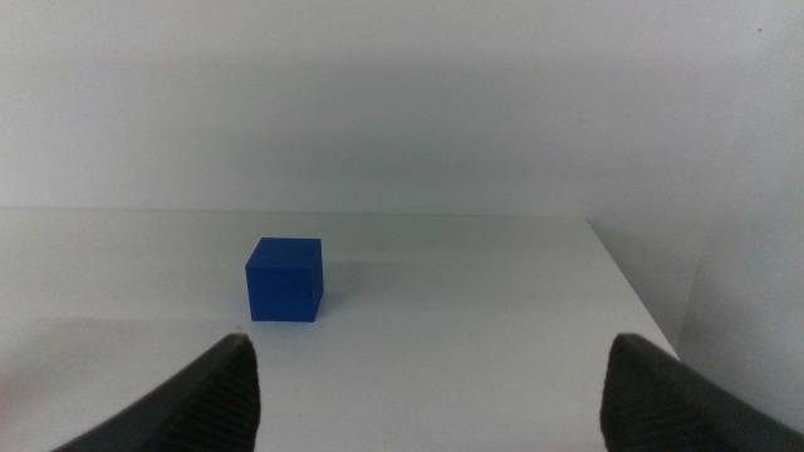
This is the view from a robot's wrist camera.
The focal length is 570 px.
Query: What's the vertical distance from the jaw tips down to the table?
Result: 183 mm
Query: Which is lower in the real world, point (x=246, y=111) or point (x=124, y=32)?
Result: point (x=246, y=111)
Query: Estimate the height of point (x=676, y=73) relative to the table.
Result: 165 mm
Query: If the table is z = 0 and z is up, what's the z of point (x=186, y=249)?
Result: 0 mm
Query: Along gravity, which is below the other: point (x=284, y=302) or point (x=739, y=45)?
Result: point (x=284, y=302)
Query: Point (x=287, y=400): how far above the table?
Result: 0 mm
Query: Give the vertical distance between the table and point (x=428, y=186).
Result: 37 mm
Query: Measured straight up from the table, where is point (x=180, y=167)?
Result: 54 mm
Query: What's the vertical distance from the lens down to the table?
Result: 262 mm
